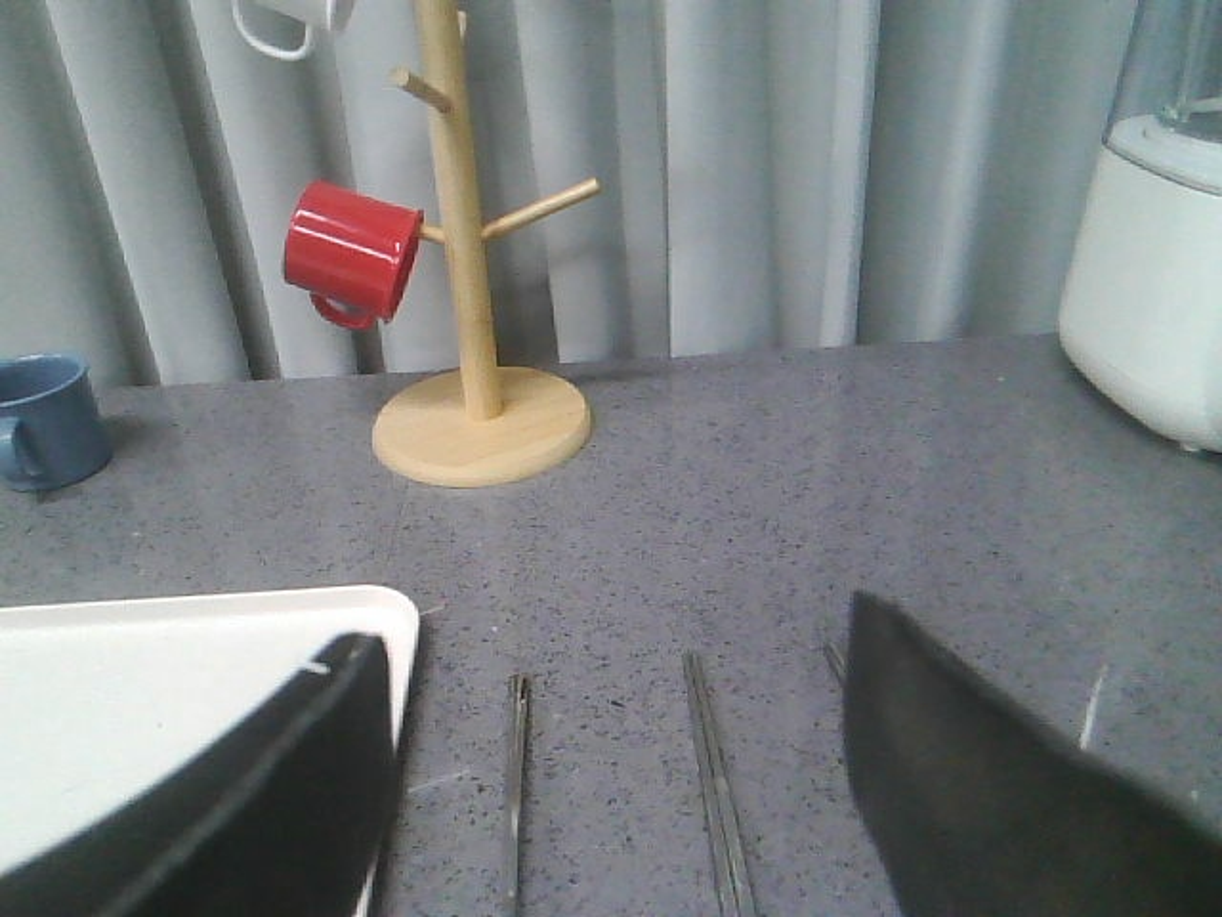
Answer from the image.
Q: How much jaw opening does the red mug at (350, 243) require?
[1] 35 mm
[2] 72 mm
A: 2
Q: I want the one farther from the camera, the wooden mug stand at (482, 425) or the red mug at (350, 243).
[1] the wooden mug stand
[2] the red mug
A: 1
